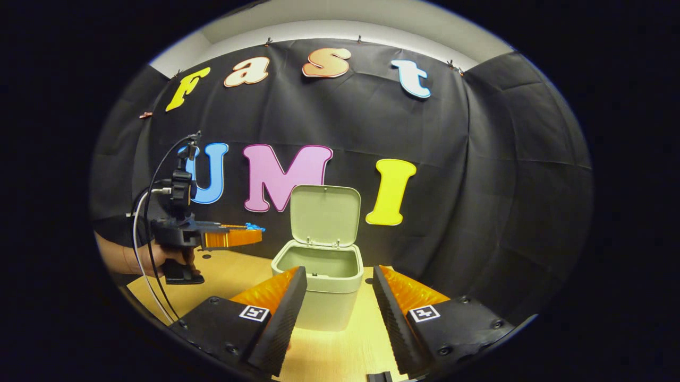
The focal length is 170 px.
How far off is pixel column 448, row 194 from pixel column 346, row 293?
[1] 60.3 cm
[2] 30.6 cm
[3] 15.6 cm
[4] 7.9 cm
1

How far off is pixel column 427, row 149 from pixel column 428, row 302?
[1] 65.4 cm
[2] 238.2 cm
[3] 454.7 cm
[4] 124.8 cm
1

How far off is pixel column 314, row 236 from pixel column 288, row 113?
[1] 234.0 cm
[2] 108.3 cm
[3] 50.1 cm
3

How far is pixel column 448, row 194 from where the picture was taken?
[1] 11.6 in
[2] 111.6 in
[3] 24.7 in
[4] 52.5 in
3

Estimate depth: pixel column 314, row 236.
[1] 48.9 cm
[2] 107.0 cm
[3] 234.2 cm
1

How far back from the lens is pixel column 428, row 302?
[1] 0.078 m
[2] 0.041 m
1

